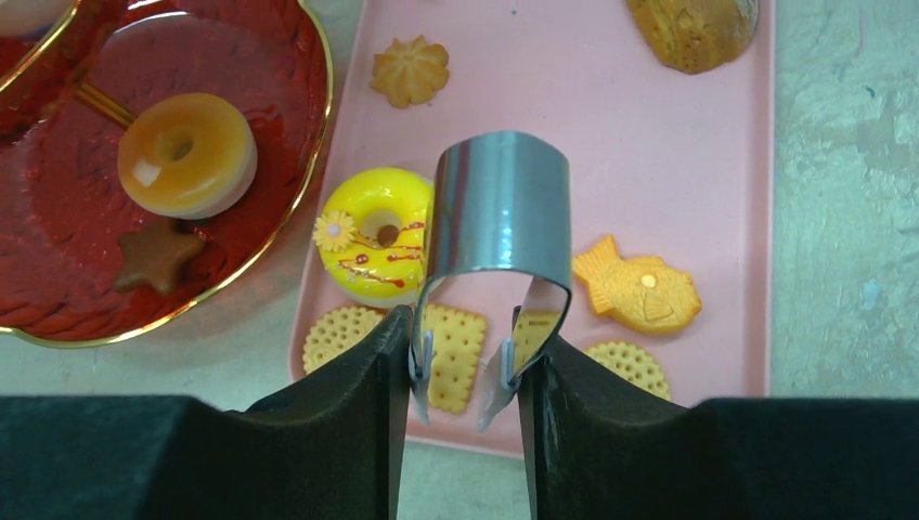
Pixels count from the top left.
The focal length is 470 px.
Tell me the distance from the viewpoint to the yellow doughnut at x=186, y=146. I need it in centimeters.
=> 23.8 centimeters
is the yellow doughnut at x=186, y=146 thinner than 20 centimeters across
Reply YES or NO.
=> YES
